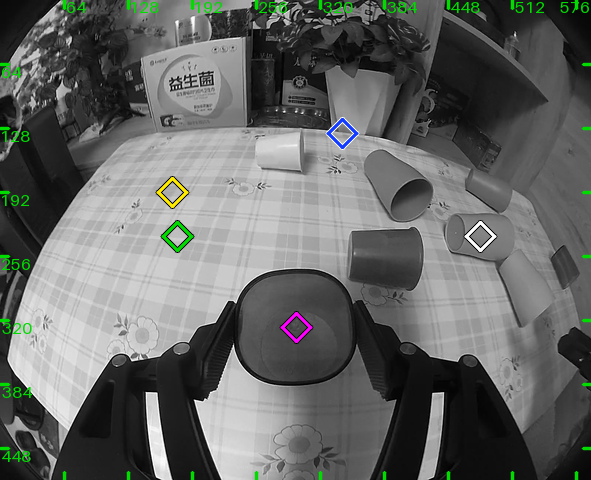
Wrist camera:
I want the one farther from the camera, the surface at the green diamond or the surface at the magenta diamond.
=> The surface at the green diamond
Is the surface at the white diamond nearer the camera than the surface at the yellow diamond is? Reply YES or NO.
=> YES
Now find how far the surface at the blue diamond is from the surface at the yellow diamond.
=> Approximately 35 cm
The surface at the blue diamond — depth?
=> Approximately 43 cm
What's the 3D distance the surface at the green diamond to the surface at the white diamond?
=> Approximately 38 cm
